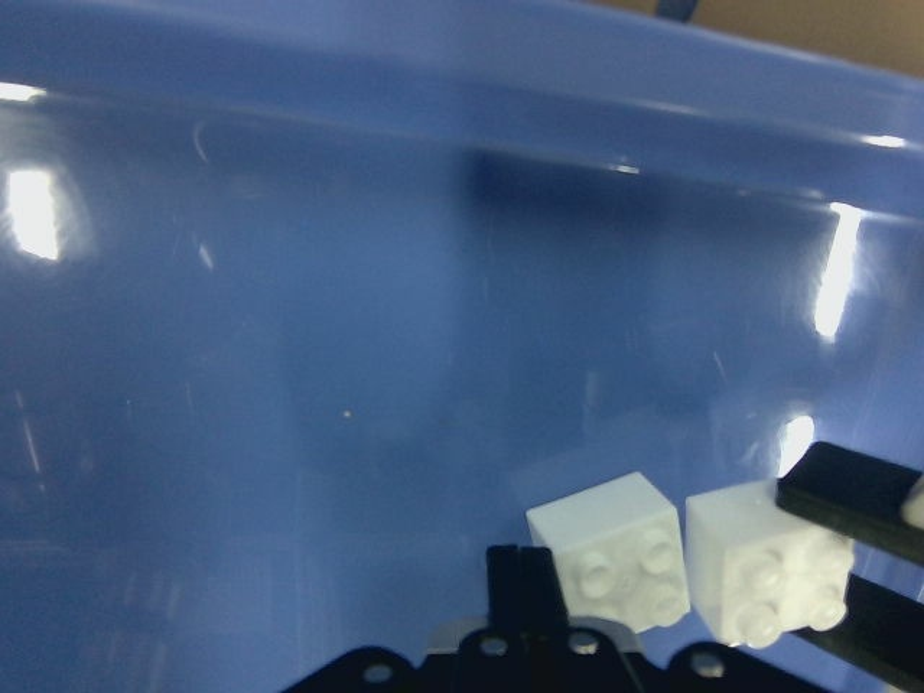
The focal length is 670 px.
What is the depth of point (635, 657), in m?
0.12
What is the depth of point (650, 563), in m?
0.16
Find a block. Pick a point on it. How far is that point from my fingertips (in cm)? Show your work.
Where the fingertips would meet: pixel (517, 589), depth: about 16.0 cm
Block: pixel (611, 534), depth: about 15.4 cm
Ahead = object depth - fingertip depth = 15.4 - 16.0 = -0.6 cm
Right of the fingertips: about 2.1 cm
Down from the fingertips: about -1.5 cm
Straight-line distance = sqrt(ahead^2 + right^2 + down^2) = sqrt((-0.6)^2 + 2.1^2 + (-1.5)^2) = 2.6 cm
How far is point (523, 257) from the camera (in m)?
0.15
